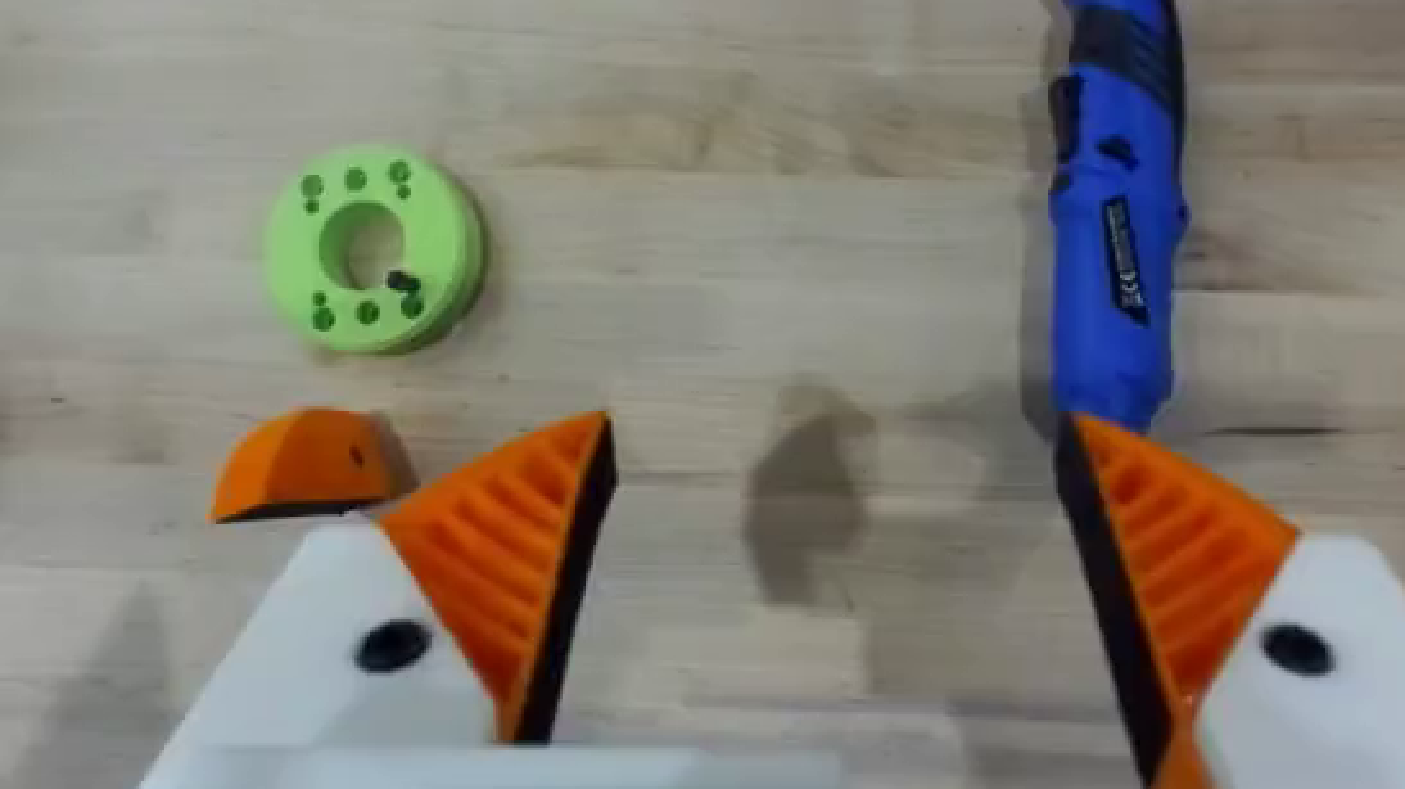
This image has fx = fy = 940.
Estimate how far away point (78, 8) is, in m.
0.430
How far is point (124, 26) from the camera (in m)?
0.429
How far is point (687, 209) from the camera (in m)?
0.413
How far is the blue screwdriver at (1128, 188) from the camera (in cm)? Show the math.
Physical size ~ 5.1 cm
Opposite edges: (1051, 188), (1182, 188)
Size in the image = 1182 - 1051 = 131 px
Depth = focal length * physical size / size in the image = 940 * 5.1 / 131 = 36.6 cm
